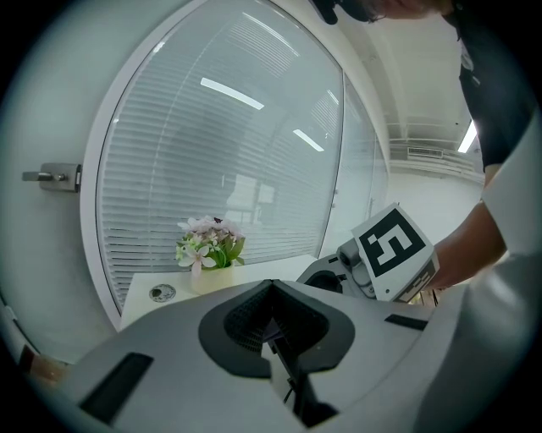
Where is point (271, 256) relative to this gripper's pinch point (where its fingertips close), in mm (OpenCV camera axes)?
(-8, 128, 462)

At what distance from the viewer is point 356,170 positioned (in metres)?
0.972

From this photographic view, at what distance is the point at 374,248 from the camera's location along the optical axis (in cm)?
10.5

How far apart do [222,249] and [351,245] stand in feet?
0.962

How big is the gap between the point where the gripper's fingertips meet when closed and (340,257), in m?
0.089

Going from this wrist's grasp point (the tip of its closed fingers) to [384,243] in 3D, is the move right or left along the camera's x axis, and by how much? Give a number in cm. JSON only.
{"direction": "right", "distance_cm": 10.0}

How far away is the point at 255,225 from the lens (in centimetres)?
49.4

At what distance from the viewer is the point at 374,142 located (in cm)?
128.8

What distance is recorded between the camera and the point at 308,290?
0.082 meters

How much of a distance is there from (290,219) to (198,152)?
454mm

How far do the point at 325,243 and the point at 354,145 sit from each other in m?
0.856

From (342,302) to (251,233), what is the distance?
44.9cm

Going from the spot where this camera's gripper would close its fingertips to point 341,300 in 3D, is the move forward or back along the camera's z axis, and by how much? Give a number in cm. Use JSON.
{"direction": "back", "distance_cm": 5.0}

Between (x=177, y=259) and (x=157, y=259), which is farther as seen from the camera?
(x=157, y=259)

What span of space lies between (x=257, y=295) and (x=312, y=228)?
68.9 centimetres

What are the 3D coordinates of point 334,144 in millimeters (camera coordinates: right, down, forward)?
(395, -463, 696)

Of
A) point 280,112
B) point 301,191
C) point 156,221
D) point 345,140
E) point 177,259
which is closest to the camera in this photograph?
point 177,259

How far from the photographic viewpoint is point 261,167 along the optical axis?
456 mm

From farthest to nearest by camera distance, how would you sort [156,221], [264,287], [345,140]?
[345,140]
[156,221]
[264,287]

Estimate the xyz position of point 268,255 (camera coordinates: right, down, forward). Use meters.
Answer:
(-0.012, 0.175, 0.565)

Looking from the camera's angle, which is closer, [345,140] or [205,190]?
[205,190]

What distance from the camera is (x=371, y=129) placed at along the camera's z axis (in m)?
1.171

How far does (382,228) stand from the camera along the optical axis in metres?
0.106

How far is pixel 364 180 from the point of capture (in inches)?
44.95

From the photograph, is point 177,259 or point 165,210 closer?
point 177,259

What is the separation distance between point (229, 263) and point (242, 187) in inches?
9.94

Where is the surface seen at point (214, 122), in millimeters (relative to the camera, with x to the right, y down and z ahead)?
(-176, -296, 324)
